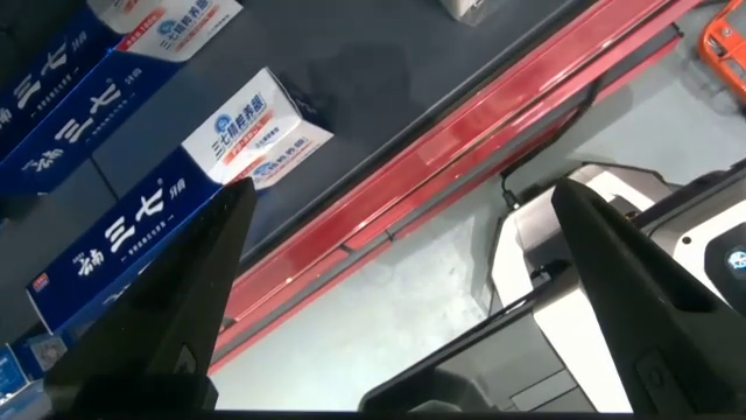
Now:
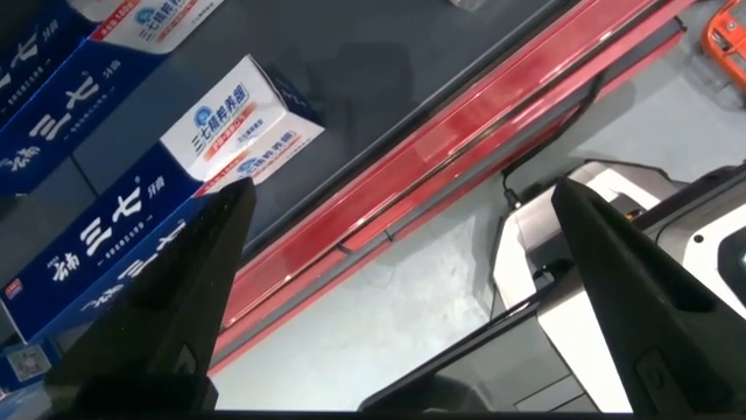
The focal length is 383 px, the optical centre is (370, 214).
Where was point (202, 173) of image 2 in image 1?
[221, 176]
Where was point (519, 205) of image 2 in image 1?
[517, 206]
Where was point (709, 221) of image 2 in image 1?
[697, 223]
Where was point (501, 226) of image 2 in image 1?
[500, 227]
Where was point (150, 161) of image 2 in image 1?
[172, 164]
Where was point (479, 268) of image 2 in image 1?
[478, 268]
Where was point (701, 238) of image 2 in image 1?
[688, 240]
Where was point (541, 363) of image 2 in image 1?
[536, 358]
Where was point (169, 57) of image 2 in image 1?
[186, 65]
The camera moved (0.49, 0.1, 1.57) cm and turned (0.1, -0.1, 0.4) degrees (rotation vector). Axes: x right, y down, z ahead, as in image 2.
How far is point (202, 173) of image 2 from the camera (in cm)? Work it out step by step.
In image 1: (221, 176)
Lens distortion: small
Corrected for the turn = (221, 176) rotated by (-0.1, 0.1, -0.4) degrees = (222, 178)
Parallax in x = 222 - 202 = 20 px
Pixels from centre = 222 - 370 = -148 px
Depth = (focal length * move right - pixels from centre * move ahead) / parallax = (383 * 0.49 - (-148) * 1.57) / 20 = (187.67 - (-232.36)) / 20 = 420.03 / 20 = 21.0 cm
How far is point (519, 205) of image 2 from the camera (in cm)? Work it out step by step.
In image 1: (517, 206)
Lens distortion: small
Corrected for the turn = (517, 206) rotated by (-0.1, 0.1, -0.4) degrees = (518, 206)
Parallax in x = 518 - 519 = -1 px, too small to triangulate
Depth ≈ 90.5 cm
